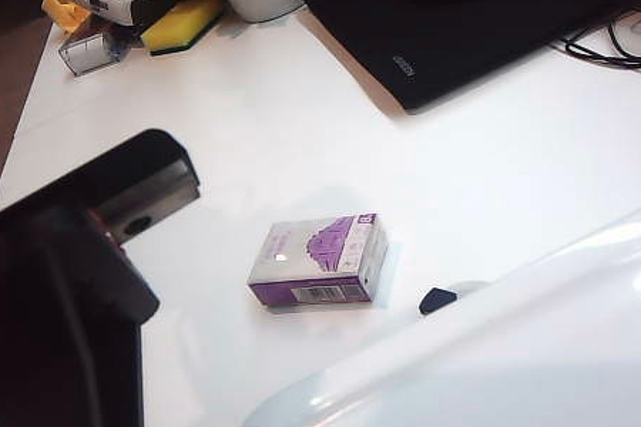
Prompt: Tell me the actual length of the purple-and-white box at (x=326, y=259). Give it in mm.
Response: 80 mm.

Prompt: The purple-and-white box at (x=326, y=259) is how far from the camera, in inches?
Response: 15.2 in.

